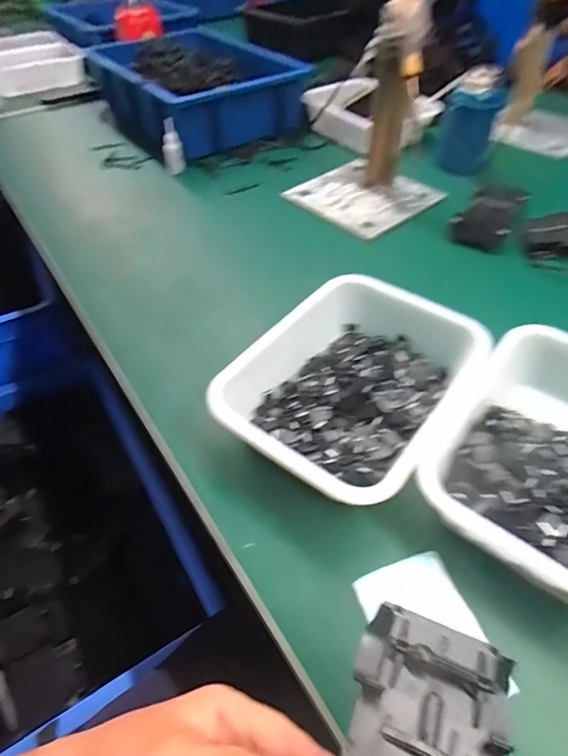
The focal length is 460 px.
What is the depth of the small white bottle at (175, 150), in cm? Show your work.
Opposite edges: (166, 118), (177, 175)
Physical size ≈ 10.3 cm
Apparent size = √((177 − 166)² + (175 − 118)²) = 58 px
Distance = focal length × physical size / apparent size = 460 × 10.3 / 58 = 81.7 cm
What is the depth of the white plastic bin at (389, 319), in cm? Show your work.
Opposite edges: (404, 290), (287, 472)
Physical size ≈ 21.5 cm
Apparent size = √((404 − 287)² + (472 − 290)²) = 216 px
Distance = focal length × physical size / apparent size = 460 × 21.5 / 216 = 45.8 cm
